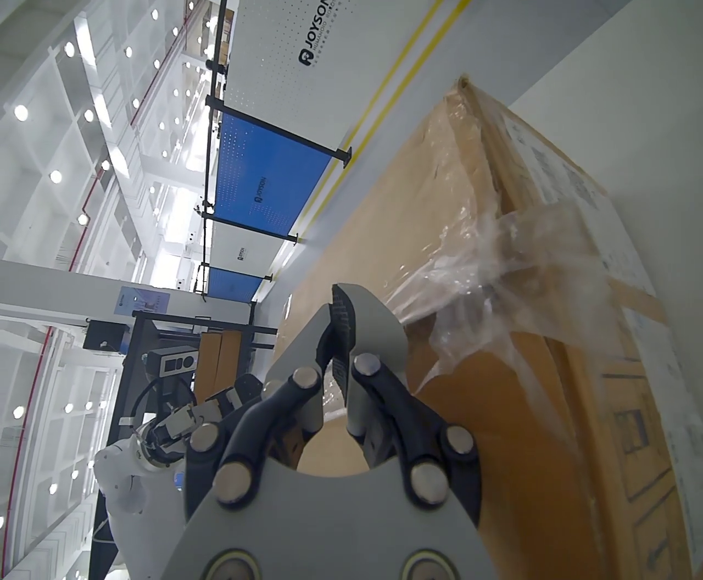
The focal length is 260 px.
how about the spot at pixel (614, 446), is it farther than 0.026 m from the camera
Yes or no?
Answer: Yes.
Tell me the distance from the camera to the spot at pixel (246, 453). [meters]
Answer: 0.06 m.
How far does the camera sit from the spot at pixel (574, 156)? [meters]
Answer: 0.21 m.
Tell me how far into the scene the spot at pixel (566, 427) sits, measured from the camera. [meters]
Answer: 0.06 m.
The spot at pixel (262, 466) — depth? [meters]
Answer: 0.06 m.
